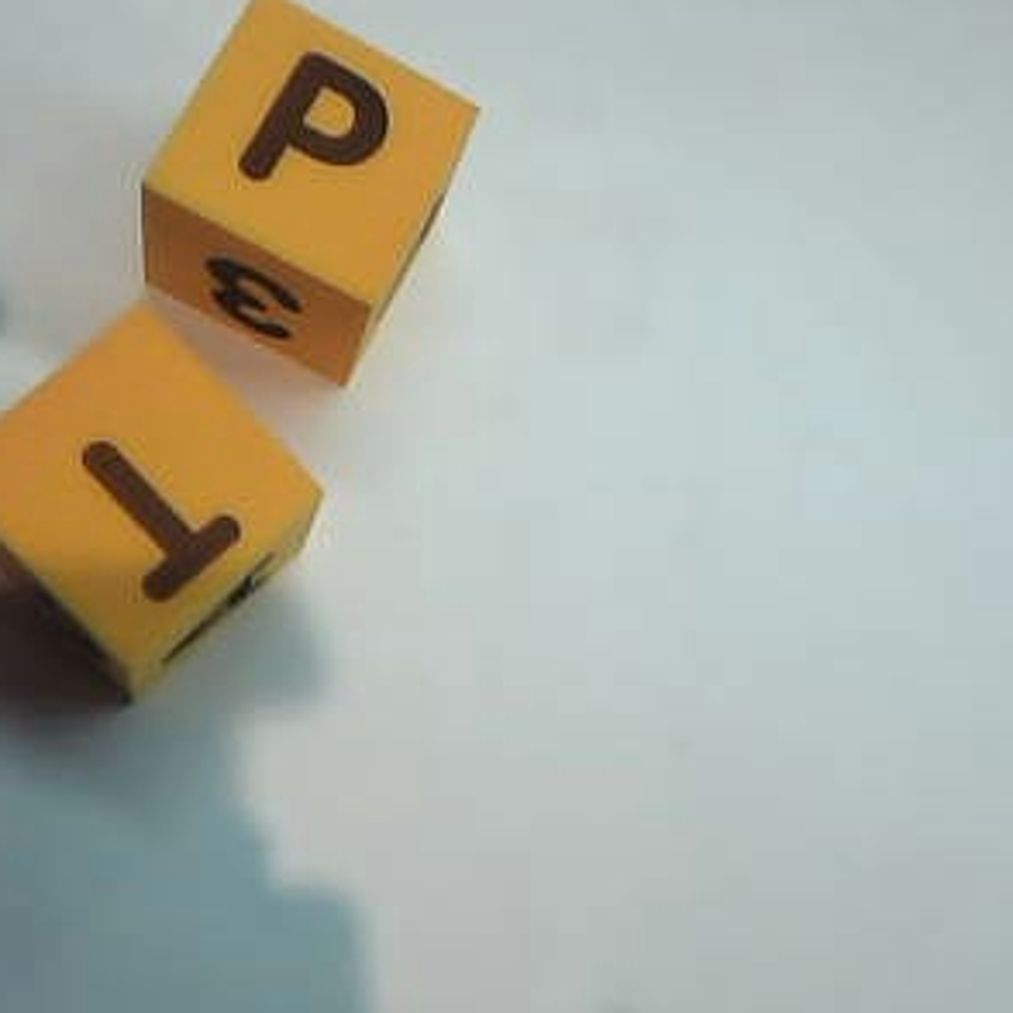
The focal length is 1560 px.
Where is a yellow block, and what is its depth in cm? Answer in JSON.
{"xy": [304, 170], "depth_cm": 30.7}
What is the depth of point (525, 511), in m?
0.355
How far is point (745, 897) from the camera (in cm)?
34.7
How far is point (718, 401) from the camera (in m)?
0.370
